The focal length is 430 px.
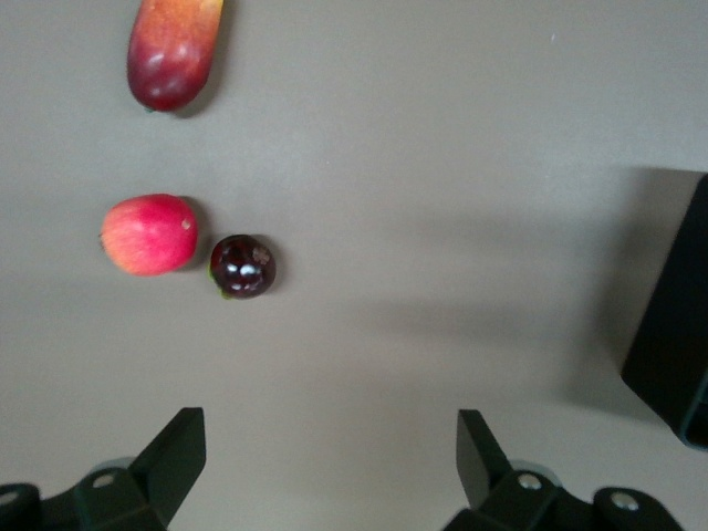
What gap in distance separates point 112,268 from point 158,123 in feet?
0.505

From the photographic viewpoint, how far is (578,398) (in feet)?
1.482

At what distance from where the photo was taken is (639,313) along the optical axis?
43.3 centimetres

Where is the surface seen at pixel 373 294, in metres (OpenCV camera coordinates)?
(0.016, 0.025, 0.434)

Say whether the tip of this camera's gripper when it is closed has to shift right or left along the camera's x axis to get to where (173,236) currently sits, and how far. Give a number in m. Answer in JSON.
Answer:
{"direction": "left", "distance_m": 0.150}

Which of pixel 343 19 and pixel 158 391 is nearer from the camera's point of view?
pixel 343 19

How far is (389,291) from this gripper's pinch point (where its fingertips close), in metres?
0.276

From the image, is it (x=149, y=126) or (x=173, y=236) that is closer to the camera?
(x=173, y=236)

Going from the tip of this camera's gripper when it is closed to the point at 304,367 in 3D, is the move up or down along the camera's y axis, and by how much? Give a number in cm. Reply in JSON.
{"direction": "down", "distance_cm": 4.1}

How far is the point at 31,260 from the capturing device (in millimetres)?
435

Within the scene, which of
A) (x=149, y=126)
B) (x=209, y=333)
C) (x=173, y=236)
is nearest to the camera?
(x=173, y=236)

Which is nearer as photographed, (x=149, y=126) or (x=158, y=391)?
(x=149, y=126)

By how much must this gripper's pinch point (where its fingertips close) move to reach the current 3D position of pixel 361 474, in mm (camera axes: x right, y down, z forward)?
(14, 165, 311)

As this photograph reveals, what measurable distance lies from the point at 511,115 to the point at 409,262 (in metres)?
0.167

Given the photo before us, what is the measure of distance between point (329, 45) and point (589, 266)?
328 millimetres

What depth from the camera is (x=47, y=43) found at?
1.296 feet

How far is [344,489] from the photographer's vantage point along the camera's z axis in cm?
47.9

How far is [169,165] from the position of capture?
0.414 metres

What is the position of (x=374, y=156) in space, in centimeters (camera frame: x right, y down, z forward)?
(1.6, -10.8, 40.8)

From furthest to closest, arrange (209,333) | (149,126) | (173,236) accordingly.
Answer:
1. (209,333)
2. (149,126)
3. (173,236)

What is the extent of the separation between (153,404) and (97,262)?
162 millimetres

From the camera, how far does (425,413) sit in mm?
459

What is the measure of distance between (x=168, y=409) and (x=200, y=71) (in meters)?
0.346

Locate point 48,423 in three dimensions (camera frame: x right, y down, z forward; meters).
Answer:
(-0.343, 0.170, 0.471)

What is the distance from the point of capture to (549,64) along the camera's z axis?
1.277 feet

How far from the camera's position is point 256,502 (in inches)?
19.11

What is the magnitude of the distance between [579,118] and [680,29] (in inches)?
4.40
